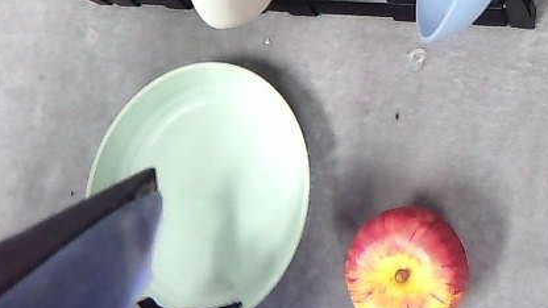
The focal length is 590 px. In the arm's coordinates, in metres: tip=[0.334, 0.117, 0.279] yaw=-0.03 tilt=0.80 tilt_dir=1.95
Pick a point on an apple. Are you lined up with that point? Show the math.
Apple: at (407, 270)
Where the gripper would land if it went straight down: (521, 251)
Offset right in the image ≈ -0.054 m
Offset up in the image ≈ -0.013 m
Image right, in the arm's axes = (cos(yaw), sin(yaw)) = (cos(-0.03), sin(-0.03)) = (1.000, -0.030)
Image up, in the arm's axes = (-sin(yaw), cos(yaw)) = (0.030, 1.000)
Move = offset right × image right + offset up × image up = -0.054 × (1.000, -0.030) + (-0.013) × (0.030, 1.000) = (-0.054, -0.011) m
Target = tip + move = (0.334, 0.117) + (-0.054, -0.011) = (0.280, 0.106) m
Distance to move = √((-0.054)² + (-0.011)²) = 0.055 m
Lined up (within 0.02 m)? 0.055 ≥ 0.02, so no
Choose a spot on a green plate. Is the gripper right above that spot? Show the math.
Green plate: at (219, 134)
Where the gripper would land if it went straight down: (521, 251)
Offset right in the image ≈ -0.226 m
Offset up in the image ≈ 0.089 m
Image right, in the arm's axes = (cos(yaw), sin(yaw)) = (cos(-0.03), sin(-0.03)) = (1.000, -0.030)
Image up, in the arm's axes = (-sin(yaw), cos(yaw)) = (0.030, 1.000)
Move = offset right × image right + offset up × image up = -0.226 × (1.000, -0.030) + 0.089 × (0.030, 1.000) = (-0.223, 0.096) m
Target = tip + move = (0.334, 0.117) + (-0.223, 0.096) = (0.111, 0.213) m
Distance to move = √((-0.223)² + 0.096²) = 0.243 m
Lined up (within 0.02 m)? 0.243 ≥ 0.02, so no
